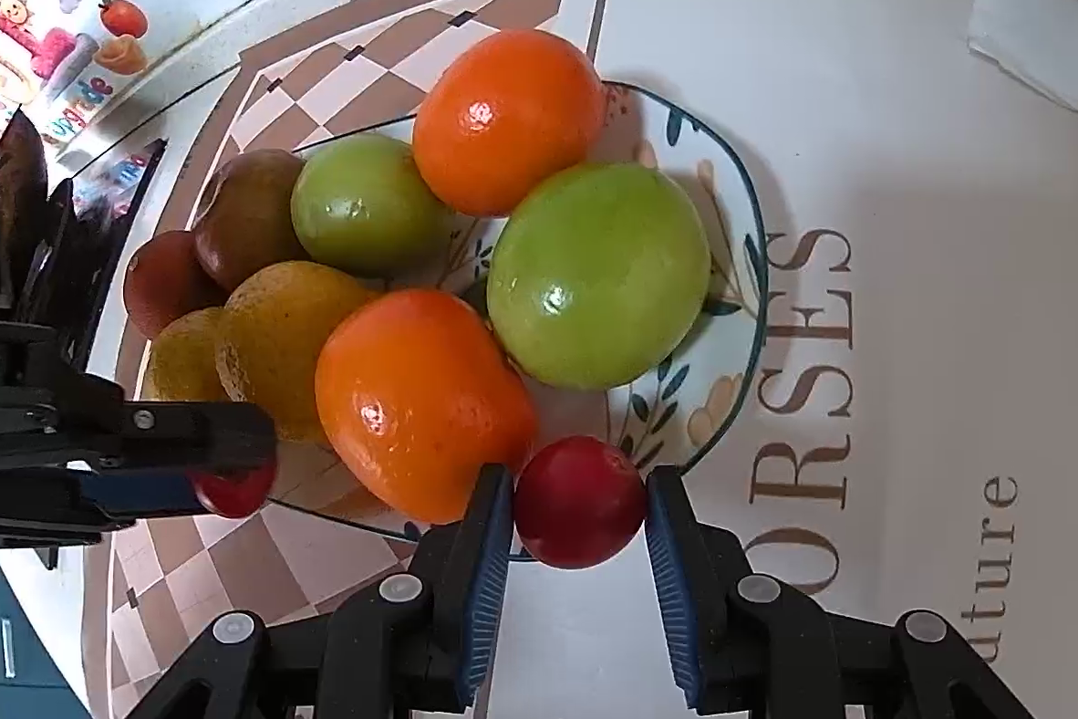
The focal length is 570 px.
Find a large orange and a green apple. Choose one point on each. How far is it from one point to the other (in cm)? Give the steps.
Large orange: pixel (421, 399), depth ≈ 12.4 cm
Green apple: pixel (598, 266), depth ≈ 12.7 cm
Difference across the image ≈ 5.0 cm
Depth difference = 12.7 − 12.4 = 0.3 cm
Total distance = √(difference across the image² + depth difference²) = √(5.0² + 0.3²) = 5.0 cm
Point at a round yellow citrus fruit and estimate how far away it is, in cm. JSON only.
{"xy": [285, 312], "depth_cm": 15.3}
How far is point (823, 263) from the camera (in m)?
0.165
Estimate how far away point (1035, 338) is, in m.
0.131
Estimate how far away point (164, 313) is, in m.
0.197
